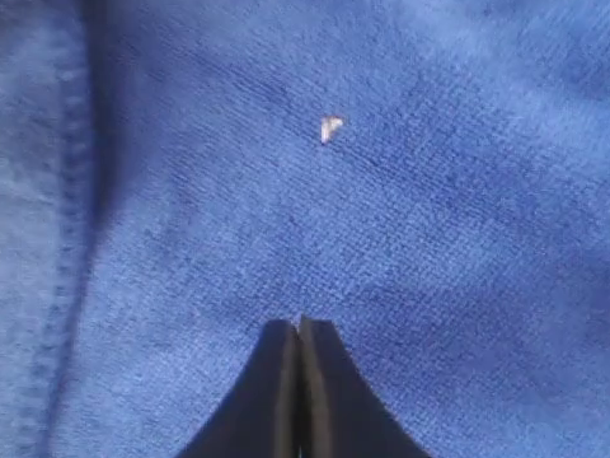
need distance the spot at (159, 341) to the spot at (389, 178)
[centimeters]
Somewhere around 6.6 cm.
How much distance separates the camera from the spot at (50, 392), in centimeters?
Roughly 15.4 cm from the viewpoint.
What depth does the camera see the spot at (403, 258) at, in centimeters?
Its depth is about 13.9 cm.
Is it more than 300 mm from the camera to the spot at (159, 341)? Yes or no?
no
